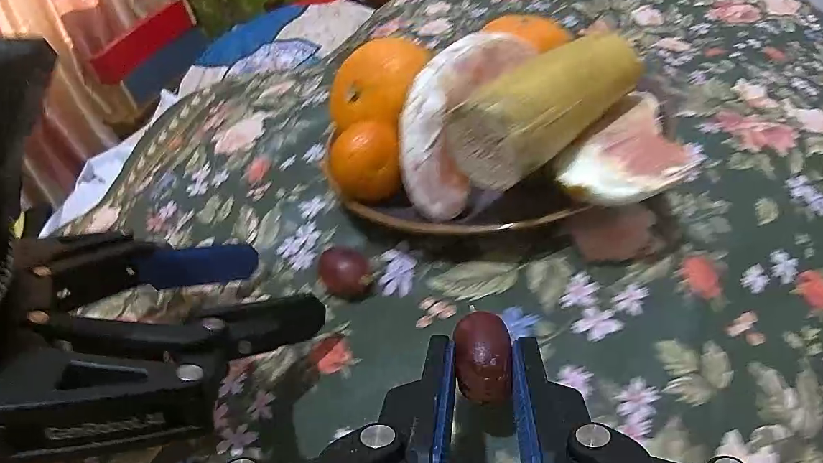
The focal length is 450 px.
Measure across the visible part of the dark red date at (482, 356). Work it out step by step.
Real size ≈ 2.7 cm
Opposite edges: (482, 311), (482, 403)
Size in pixels = 403 − 311 = 92 px
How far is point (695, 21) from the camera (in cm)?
38.4
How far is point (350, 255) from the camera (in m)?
0.186
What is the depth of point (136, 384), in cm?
8.0
